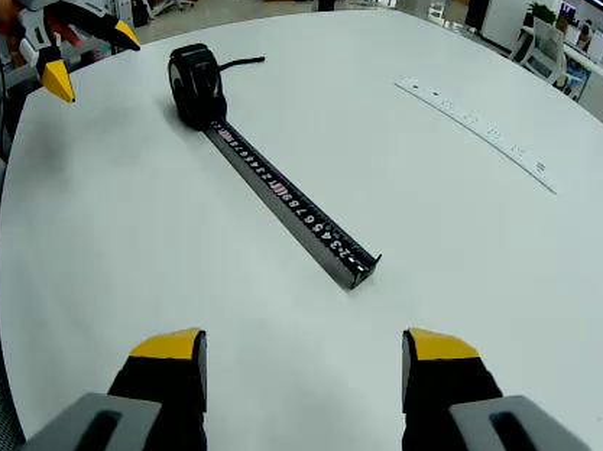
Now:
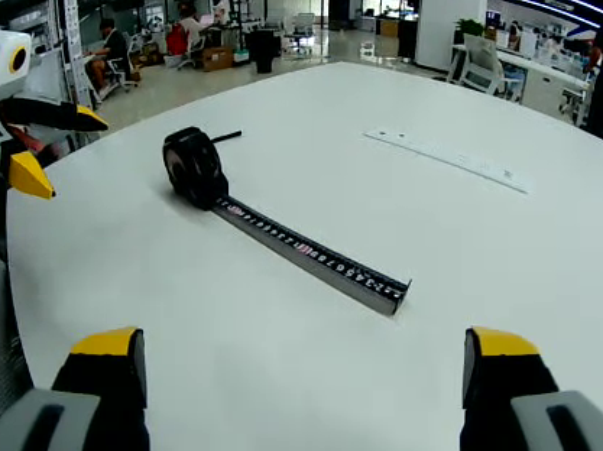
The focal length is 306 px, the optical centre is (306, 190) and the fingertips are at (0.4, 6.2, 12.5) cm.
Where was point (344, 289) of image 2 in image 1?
[307, 245]
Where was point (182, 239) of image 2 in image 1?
[168, 156]
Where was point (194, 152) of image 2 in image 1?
[193, 68]
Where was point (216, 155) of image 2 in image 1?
[217, 74]
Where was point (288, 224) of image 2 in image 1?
[276, 160]
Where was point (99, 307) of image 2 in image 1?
[73, 211]
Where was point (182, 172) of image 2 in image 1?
[181, 88]
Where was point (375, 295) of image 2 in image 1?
[337, 261]
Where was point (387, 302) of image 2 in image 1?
[347, 273]
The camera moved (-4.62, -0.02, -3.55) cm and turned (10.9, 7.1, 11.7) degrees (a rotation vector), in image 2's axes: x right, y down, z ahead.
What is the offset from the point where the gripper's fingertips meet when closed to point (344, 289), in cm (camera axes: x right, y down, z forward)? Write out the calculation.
Same point in image 1: (307, 245)
Lens distortion: small
Without the rotation = (307, 245) rotated by (-10.9, -7.1, -11.7) degrees = (286, 311)
Disparity in x = 286 - 344 = -58 px
Pixels from centre = 286 - 306 = -20 px
Depth = (focal length * move right - pixels from centre * move ahead) / disparity = (306 * (-4.62) - (-20) * (-3.55)) / (-58) = (-1413.72 - 71) / (-58) = -1484.72 / (-58) = 25.6 cm
Right of the camera ~ 3.3 cm
Down from the camera ~ 8.7 cm
Offset = (right, down, depth) - fingertips = (3.3, 8.7, 25.6) - (0.4, 6.2, 12.5) = (2.9, 2.5, 13.1) cm
Between the fingers? no
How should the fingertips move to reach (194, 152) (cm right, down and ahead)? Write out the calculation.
Same point in image 1: (193, 68)
Lens distortion: too large to triangulate
Depth by eye ~ 32.2 cm
Right of the camera ~ -12.4 cm
Down from the camera ~ -4.2 cm
Offset = (right, down, depth) - fingertips = (-12.4, -4.2, 32.2) - (0.4, 6.2, 12.5) = (-12.8, -10.4, 19.7) cm
Between the fingers? no
